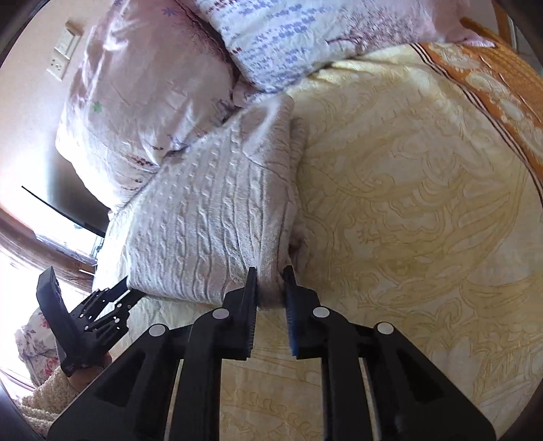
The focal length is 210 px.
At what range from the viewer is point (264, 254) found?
0.110 m

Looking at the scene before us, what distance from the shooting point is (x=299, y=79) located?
250mm

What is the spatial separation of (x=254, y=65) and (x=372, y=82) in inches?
6.41

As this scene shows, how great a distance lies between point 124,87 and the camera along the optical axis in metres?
0.183

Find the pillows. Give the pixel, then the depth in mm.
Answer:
(136,85), 190 mm

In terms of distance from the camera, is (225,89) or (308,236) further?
(225,89)

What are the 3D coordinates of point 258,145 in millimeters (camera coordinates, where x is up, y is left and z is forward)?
(58, 10, 159)

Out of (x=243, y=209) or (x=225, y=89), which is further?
(x=225, y=89)

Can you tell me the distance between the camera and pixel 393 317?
91 millimetres

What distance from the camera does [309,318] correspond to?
7.0 centimetres

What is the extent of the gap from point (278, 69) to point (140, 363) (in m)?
0.324

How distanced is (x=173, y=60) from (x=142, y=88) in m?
0.056

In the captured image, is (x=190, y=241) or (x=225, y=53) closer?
(x=190, y=241)

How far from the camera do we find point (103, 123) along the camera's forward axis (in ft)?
0.638

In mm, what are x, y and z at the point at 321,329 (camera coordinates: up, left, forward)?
(-39, -18, 66)

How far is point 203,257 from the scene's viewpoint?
137 mm

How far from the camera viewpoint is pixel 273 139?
0.505ft

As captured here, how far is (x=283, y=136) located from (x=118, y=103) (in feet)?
0.765
